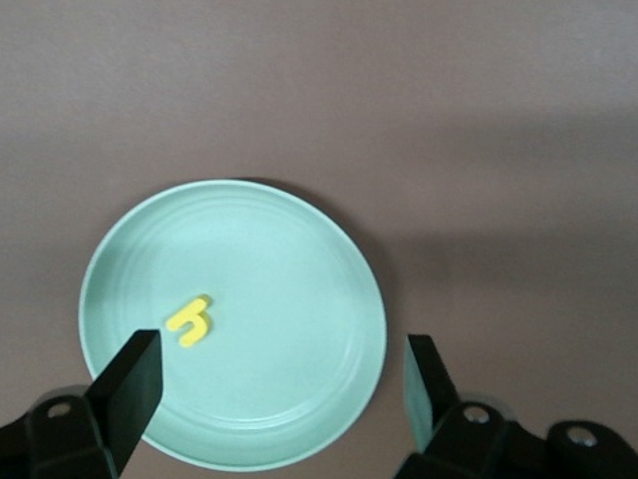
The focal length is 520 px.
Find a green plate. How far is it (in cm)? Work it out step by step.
Location: (279, 374)
Opposite edges: (139, 206), (330, 441)
Span in pixels = √((330 - 139)² + (441 - 206)²) = 303 px
Real span ≈ 19.7 cm
Distance from the camera = focal length × real span / span in pixels = 520 × 19.7 / 303 = 33.8 cm
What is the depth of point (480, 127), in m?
0.334
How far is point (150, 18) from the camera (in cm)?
33.4
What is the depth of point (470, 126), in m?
0.334
